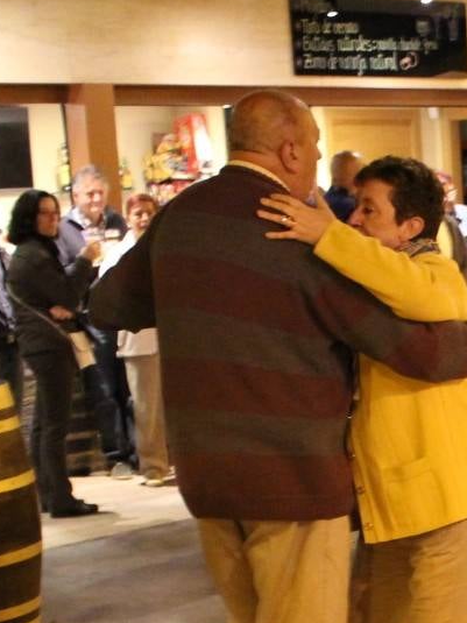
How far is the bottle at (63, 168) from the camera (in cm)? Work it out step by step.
Edges: (64, 143), (65, 193)
Actual span ≈ 33.1 cm
Span in pixels = √((65 − 64)² + (193 − 143)²) = 50 px
Focal length ≈ 1500 px
Distance = focal length × actual span / span in pixels = 1500 × 33.1 / 50 = 993.0 cm
